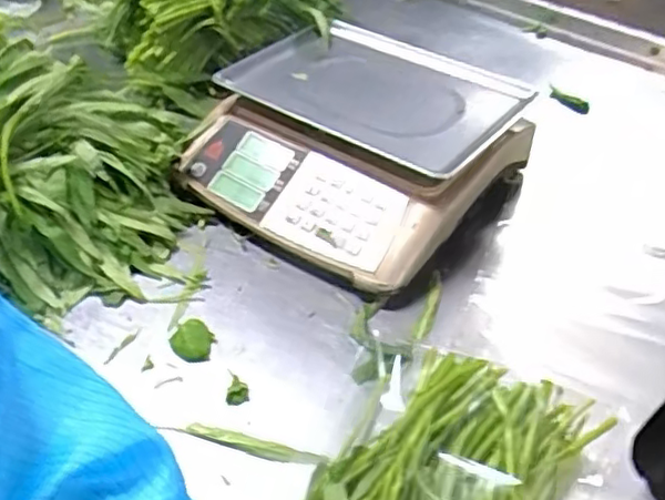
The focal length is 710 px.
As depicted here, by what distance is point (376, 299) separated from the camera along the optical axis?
29.20 inches

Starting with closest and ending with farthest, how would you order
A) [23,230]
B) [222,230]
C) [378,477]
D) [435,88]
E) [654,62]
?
[378,477] < [23,230] < [222,230] < [435,88] < [654,62]

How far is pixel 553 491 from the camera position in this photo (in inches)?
22.27

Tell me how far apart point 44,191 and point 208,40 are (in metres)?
0.410

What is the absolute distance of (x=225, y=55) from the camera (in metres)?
1.055

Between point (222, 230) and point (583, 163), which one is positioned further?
point (583, 163)

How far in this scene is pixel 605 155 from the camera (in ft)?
3.545

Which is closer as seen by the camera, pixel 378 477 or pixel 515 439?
pixel 378 477

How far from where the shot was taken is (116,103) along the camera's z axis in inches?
33.61

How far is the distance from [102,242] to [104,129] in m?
0.141

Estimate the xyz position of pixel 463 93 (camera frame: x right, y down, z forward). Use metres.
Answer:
(0.171, -0.203, 0.925)

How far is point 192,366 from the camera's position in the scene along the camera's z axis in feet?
2.219

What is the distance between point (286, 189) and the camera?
0.812 meters

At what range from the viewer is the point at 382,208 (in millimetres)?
768

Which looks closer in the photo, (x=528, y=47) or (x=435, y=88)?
(x=435, y=88)

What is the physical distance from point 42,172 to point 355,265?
1.150 feet

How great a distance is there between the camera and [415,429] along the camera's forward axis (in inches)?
22.28

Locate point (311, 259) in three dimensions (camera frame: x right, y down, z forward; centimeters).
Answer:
(-2.2, 1.1, 77.4)

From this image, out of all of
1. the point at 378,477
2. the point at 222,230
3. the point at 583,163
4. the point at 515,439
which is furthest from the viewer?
the point at 583,163

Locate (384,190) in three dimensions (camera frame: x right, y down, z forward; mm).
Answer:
(56, -66, 778)

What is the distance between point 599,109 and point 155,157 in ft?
2.271

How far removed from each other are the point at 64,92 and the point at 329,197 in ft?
1.161

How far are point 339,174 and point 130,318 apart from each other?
10.86 inches
